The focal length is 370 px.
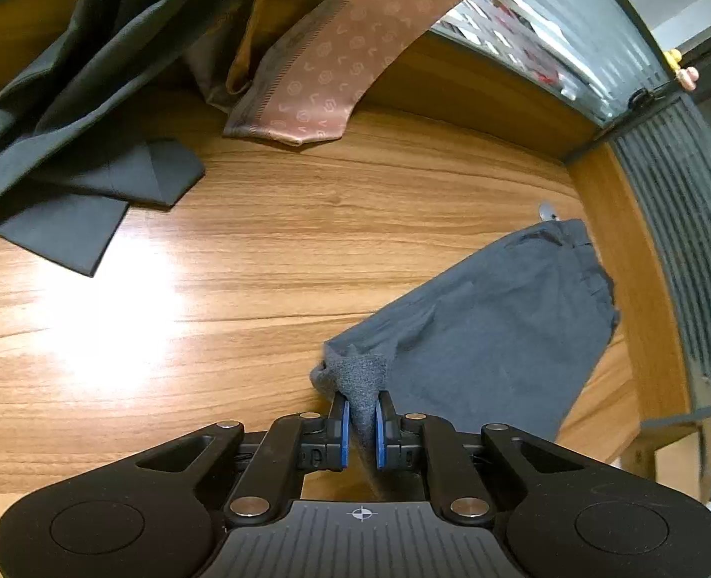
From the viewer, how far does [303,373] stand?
0.275m

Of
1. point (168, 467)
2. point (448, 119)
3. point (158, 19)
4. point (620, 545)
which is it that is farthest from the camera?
point (448, 119)

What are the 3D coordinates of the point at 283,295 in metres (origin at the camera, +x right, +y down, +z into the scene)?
(-0.056, 0.005, 0.287)

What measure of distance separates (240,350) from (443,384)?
18.4 centimetres

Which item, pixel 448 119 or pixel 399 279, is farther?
pixel 448 119

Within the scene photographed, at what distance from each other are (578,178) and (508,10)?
414 millimetres

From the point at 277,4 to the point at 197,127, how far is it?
0.133 meters

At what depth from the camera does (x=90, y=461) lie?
0.599 feet

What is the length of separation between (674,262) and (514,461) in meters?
0.712

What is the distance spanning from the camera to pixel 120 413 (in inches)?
8.04

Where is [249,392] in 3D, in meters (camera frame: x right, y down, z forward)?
(-0.077, 0.073, 0.252)

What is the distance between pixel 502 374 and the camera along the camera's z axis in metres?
0.363

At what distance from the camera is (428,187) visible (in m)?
0.403

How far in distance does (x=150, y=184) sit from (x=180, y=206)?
32 millimetres

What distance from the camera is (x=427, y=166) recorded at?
0.415 metres

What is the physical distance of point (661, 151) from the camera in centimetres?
48.1

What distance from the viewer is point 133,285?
0.766ft

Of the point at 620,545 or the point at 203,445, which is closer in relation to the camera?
the point at 620,545

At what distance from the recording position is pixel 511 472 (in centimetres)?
6.4

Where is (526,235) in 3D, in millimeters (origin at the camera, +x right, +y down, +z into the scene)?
(214, -68, 430)

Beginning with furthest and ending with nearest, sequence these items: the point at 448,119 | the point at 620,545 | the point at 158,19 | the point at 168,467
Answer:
1. the point at 448,119
2. the point at 158,19
3. the point at 168,467
4. the point at 620,545

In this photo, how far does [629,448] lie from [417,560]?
0.741m
